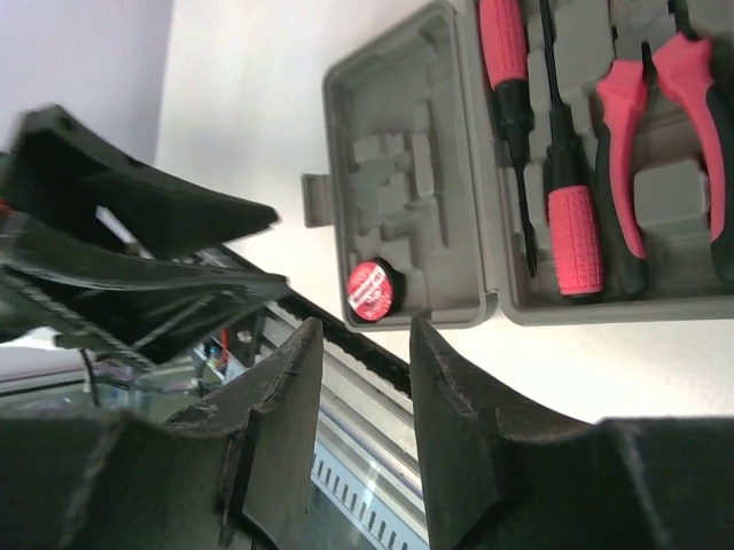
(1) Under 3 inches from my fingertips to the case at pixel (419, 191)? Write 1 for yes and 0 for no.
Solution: 0
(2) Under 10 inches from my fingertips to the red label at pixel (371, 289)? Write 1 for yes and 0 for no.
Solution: 1
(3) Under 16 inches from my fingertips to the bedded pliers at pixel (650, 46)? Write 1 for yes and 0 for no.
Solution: 1
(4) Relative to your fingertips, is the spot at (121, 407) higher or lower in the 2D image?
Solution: lower
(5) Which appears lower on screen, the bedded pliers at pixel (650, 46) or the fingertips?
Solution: the fingertips
